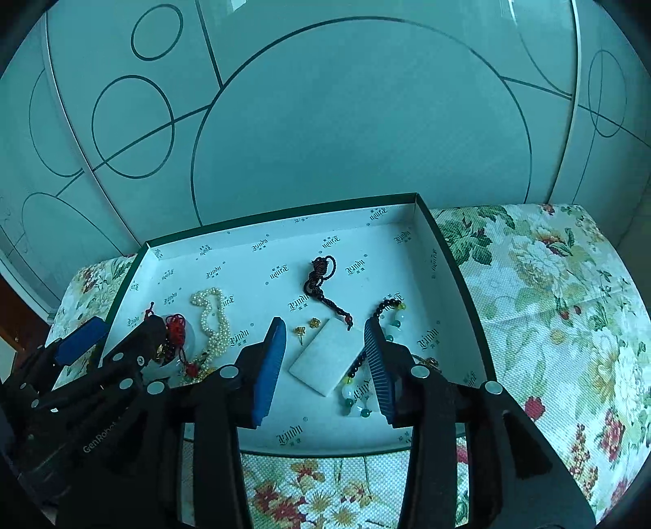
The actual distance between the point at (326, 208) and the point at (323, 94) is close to 12 cm.
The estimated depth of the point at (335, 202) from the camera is 24 cm.
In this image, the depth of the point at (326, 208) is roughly 24 cm.
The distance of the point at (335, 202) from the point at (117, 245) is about 42 cm.
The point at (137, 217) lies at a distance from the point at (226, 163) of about 19 cm.
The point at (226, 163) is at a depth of 27 cm.
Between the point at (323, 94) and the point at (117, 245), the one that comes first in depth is the point at (323, 94).
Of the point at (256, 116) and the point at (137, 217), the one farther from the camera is the point at (137, 217).
